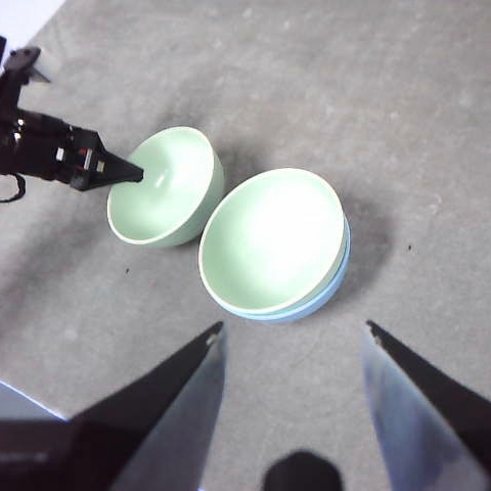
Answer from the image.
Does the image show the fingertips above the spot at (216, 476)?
Yes.

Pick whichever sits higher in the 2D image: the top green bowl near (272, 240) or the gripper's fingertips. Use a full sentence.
The top green bowl near (272, 240) is higher in the 2D image.

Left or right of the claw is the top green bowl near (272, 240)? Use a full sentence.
Aligning the TCP with the top green bowl near (272, 240) requires a shift to the left.

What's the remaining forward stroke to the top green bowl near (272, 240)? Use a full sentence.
To be level with the top green bowl near (272, 240), the gripper must still advance 30.6 centimetres.

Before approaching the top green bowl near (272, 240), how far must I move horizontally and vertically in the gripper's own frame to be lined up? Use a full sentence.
In the tool frame, pointing the fingers straight at the top green bowl near (272, 240) calls for a shift of 2.2 centimetres to the left and 8.4 centimetres down.

